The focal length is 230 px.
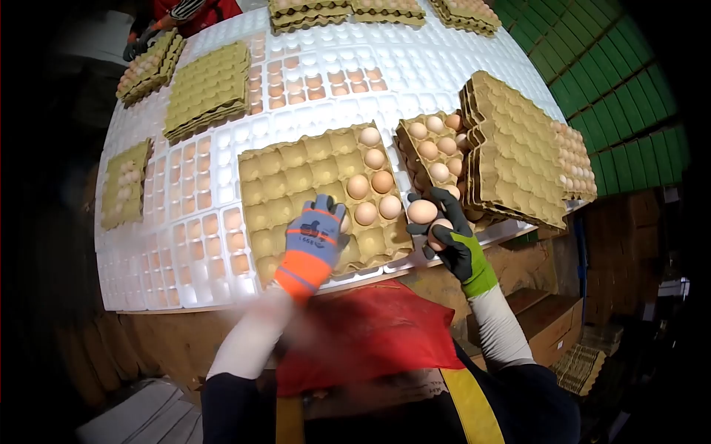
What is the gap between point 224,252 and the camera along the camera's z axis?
19.51 inches

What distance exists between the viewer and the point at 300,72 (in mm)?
586

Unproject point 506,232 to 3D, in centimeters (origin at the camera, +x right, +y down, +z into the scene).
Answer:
(44.8, 3.1, 54.0)

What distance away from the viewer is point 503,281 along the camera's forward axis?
1.35 m

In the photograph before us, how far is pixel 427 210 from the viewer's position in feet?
1.15

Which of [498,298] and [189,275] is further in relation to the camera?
[189,275]

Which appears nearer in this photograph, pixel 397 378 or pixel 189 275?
pixel 397 378

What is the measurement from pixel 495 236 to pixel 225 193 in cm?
74.2

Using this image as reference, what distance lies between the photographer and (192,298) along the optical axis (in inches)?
18.56

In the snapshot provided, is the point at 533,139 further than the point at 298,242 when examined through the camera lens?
Yes

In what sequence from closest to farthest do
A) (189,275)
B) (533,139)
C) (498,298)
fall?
(498,298), (533,139), (189,275)

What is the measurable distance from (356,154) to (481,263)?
0.978ft

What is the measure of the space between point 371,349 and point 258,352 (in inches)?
6.47

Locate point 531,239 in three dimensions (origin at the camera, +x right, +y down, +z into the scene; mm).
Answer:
(1053, 100, 1015)

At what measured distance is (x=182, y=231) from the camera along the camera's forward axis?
0.49 metres

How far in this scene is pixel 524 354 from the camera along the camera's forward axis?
24.6 cm

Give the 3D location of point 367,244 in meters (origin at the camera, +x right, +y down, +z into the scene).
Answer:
(0.031, 0.042, 0.424)

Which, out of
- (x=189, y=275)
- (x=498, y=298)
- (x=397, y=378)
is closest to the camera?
(x=397, y=378)

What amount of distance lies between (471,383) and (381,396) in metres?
0.09

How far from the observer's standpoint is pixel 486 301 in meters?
0.30

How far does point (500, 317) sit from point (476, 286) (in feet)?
0.23

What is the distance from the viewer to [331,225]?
1.064 ft

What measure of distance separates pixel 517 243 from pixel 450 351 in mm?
1645
